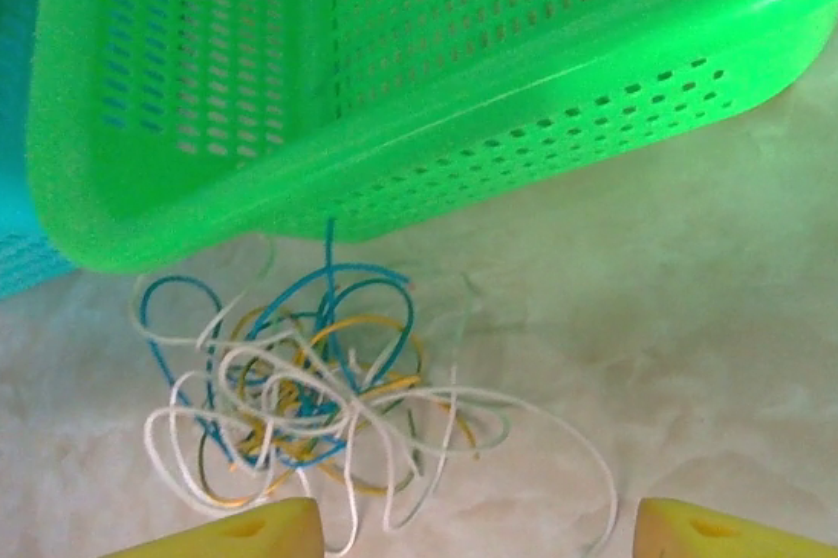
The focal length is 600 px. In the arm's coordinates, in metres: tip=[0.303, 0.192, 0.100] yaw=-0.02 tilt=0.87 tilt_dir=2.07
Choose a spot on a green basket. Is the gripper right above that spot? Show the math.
Green basket: pixel (239, 80)
Where the gripper would land: (643, 500)
Gap right in the picture ≈ -0.139 m
Gap up in the picture ≈ 0.162 m
Picture right, in the arm's axes = (cos(yaw), sin(yaw)) = (cos(-0.02), sin(-0.02)) = (1.000, -0.020)
Picture up, in the arm's axes = (-sin(yaw), cos(yaw)) = (0.020, 1.000)
Move = gap right × picture right + gap up × picture up = -0.139 × (1.000, -0.020) + 0.162 × (0.020, 1.000) = (-0.136, 0.165) m
Target = tip + move = (0.303, 0.192) + (-0.136, 0.165) = (0.167, 0.357) m
Length of the move = √((-0.136)² + 0.165²) = 0.214 m
Lined up (within 0.02 m)? 0.214 ≥ 0.02, so no
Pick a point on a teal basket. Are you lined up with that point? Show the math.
Teal basket: pixel (22, 257)
Where the gripper would land: (643, 500)
Gap right in the picture ≈ -0.282 m
Gap up in the picture ≈ 0.110 m
Picture right, in the arm's axes = (cos(yaw), sin(yaw)) = (cos(-0.02), sin(-0.02)) = (1.000, -0.020)
Picture up, in the arm's axes = (-sin(yaw), cos(yaw)) = (0.020, 1.000)
Move = gap right × picture right + gap up × picture up = -0.282 × (1.000, -0.020) + 0.110 × (0.020, 1.000) = (-0.280, 0.116) m
Target = tip + move = (0.303, 0.192) + (-0.280, 0.116) = (0.023, 0.308) m
Length of the move = √((-0.280)² + 0.116²) = 0.303 m
Lined up (within 0.02 m)? 0.303 ≥ 0.02, so no
